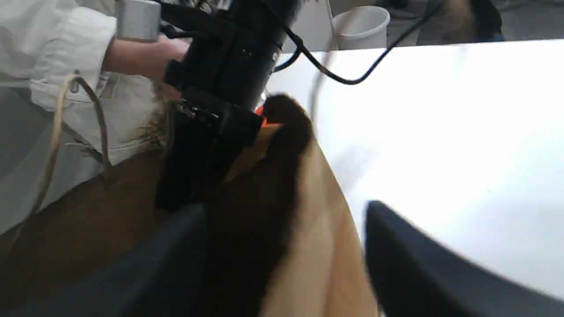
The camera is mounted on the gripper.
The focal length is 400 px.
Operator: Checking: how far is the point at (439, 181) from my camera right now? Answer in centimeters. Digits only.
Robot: 48.1
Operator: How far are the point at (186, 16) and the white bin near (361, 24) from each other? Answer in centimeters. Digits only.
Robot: 173.0
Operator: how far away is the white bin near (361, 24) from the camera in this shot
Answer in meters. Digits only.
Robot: 1.867
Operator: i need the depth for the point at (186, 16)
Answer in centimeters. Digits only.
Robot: 25.8
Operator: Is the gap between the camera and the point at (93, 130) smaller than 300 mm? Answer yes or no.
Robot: no
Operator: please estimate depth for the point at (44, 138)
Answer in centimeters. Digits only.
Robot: 95.8
